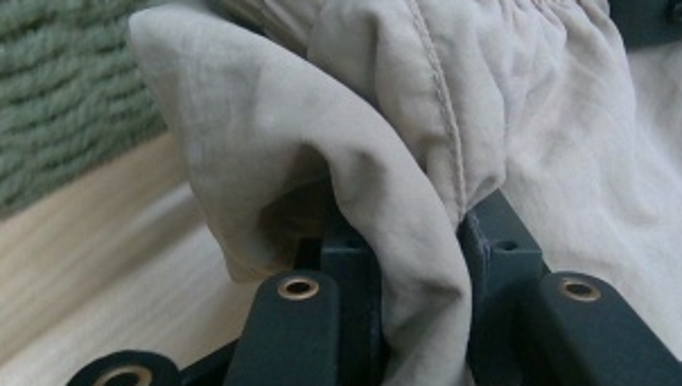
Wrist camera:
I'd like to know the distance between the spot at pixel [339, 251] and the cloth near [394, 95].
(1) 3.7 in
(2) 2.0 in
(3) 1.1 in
3

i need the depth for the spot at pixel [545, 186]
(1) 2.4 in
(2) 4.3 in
2

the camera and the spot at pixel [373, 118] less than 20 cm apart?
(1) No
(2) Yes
2

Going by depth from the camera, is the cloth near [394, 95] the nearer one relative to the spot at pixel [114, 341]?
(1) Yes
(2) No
1

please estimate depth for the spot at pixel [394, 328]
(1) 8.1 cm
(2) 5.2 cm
1

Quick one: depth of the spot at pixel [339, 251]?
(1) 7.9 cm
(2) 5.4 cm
1

